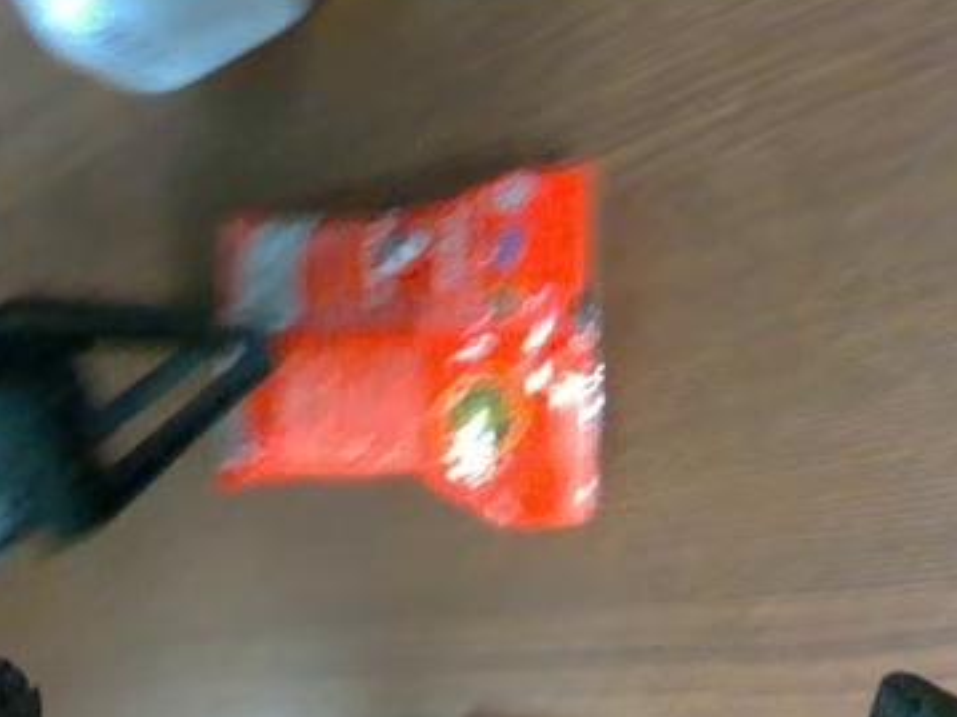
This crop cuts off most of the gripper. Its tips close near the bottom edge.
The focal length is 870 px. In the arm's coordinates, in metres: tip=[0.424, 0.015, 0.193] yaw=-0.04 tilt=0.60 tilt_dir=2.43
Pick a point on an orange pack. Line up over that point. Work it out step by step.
Orange pack: pixel (422, 307)
Going straight down, the gripper lands at: (754, 471)
Gap right in the image ≈ -0.101 m
Gap up in the image ≈ 0.051 m
Image right, in the arm's axes = (cos(yaw), sin(yaw)) = (cos(-0.04), sin(-0.04)) = (0.999, -0.040)
Image up, in the arm's axes = (-sin(yaw), cos(yaw)) = (0.040, 0.999)
Move = gap right × image right + gap up × image up = -0.101 × (0.999, -0.040) + 0.051 × (0.040, 0.999) = (-0.099, 0.055) m
New position = tip + move = (0.424, 0.015) + (-0.099, 0.055) = (0.325, 0.070) m
Length of the move = √((-0.099)² + 0.055²) = 0.113 m
Lined up already (within 0.02 m)? 0.113 ≥ 0.02, so no
